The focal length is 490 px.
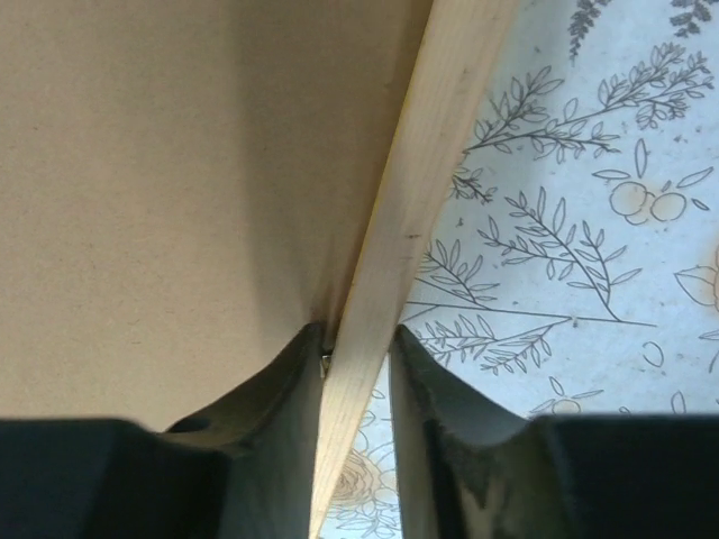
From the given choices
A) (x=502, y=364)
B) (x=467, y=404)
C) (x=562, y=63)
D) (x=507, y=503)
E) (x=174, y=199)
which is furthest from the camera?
(x=502, y=364)

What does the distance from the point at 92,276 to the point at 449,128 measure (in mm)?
115

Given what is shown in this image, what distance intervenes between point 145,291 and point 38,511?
0.130 m

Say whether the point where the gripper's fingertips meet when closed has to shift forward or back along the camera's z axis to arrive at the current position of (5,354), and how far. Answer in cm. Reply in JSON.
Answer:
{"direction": "forward", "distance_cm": 2.1}

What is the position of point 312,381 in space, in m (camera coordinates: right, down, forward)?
(-0.011, 0.027, 0.115)

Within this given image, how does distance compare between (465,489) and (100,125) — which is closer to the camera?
(465,489)

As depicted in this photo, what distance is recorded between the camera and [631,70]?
110mm

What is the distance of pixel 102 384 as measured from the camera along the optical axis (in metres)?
0.174

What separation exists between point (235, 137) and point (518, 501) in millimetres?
108

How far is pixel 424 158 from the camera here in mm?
117

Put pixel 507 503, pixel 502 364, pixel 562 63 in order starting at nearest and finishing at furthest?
pixel 507 503 < pixel 562 63 < pixel 502 364

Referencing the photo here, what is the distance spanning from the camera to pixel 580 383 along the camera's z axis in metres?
0.158

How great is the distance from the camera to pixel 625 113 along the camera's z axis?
0.378ft

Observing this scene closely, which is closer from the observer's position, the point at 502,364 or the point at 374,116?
the point at 374,116

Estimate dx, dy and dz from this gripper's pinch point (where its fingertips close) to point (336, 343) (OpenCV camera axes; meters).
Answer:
(-0.006, 0.002, -0.001)

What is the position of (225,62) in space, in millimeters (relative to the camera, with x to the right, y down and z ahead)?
(-32, -49, 114)

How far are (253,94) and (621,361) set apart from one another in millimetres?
133

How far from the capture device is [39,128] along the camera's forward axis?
0.127 metres

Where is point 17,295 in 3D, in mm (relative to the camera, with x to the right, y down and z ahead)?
(-111, 9, 156)

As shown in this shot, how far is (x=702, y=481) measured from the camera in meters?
0.030

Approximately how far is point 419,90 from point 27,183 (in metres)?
0.111

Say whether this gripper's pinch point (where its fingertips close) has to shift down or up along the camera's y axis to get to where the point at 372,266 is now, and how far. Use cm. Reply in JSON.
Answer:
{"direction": "up", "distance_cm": 2.1}

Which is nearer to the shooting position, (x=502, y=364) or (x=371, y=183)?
(x=371, y=183)

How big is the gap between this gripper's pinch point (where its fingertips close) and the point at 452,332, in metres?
0.031

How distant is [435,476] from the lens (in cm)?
6.1

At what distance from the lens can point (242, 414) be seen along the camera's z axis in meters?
0.079

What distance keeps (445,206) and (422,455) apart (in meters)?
0.077
